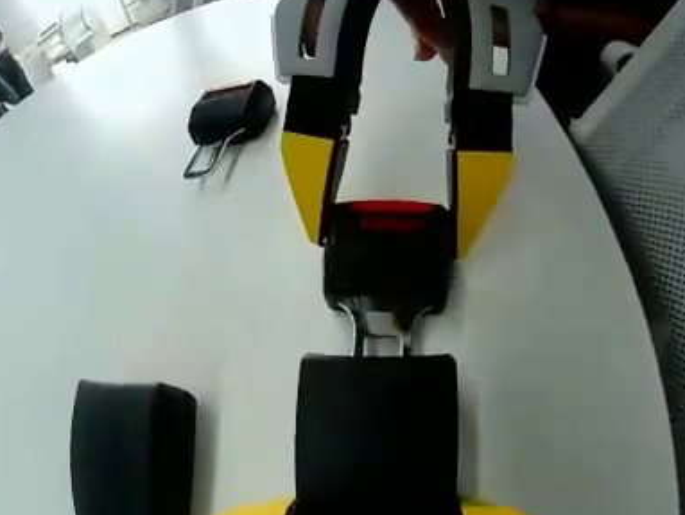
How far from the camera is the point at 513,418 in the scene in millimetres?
118

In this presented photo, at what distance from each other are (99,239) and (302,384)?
176mm

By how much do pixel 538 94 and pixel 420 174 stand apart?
130 mm

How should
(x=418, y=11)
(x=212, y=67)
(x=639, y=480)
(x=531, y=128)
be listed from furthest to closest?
(x=212, y=67), (x=531, y=128), (x=418, y=11), (x=639, y=480)

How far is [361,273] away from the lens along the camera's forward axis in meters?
0.140

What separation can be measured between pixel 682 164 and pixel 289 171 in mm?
197

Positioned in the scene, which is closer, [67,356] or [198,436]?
[198,436]

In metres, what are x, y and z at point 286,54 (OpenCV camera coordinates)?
(-0.022, -0.076, 0.126)

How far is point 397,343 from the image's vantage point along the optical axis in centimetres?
14.1

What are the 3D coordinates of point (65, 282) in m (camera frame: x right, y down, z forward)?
(-0.172, 0.008, 0.190)

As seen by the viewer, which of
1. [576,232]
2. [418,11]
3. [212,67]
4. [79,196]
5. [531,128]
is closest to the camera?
[418,11]

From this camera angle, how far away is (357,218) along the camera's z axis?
5.89 inches

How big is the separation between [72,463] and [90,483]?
0.041 feet

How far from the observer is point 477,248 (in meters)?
0.161

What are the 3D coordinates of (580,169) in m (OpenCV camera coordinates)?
(0.133, -0.056, 0.183)

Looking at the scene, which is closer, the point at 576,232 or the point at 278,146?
the point at 576,232

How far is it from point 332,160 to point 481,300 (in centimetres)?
8.1

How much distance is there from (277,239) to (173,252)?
0.058 meters

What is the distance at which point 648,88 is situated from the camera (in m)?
0.150

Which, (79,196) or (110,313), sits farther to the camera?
(79,196)

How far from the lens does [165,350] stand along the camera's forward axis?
6.05 inches

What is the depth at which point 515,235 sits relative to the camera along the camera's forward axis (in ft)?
0.533

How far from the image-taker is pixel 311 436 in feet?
0.330
